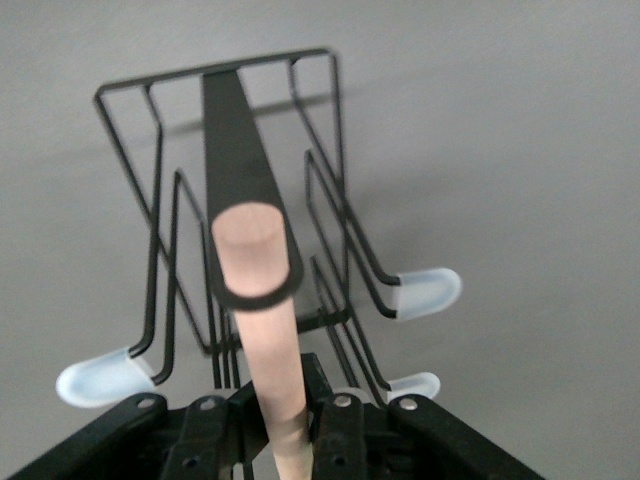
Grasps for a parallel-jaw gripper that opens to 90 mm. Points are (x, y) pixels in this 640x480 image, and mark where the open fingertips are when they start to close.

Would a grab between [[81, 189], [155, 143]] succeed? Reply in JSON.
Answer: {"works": false, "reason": "slips"}

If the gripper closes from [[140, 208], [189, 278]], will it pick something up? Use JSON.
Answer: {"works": false, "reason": "finger_hits_object"}

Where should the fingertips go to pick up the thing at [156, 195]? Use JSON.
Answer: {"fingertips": [[140, 254], [190, 251]]}

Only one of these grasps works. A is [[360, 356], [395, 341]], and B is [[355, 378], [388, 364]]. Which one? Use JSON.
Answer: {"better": "B", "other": "misses"}

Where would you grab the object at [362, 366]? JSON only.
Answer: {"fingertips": [[354, 378], [389, 363]]}

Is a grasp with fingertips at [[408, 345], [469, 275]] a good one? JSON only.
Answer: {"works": false, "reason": "slips"}

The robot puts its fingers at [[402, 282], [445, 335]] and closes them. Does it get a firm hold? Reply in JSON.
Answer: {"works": false, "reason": "finger_hits_object"}

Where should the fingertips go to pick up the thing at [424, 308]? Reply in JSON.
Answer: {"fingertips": [[379, 258], [441, 312]]}

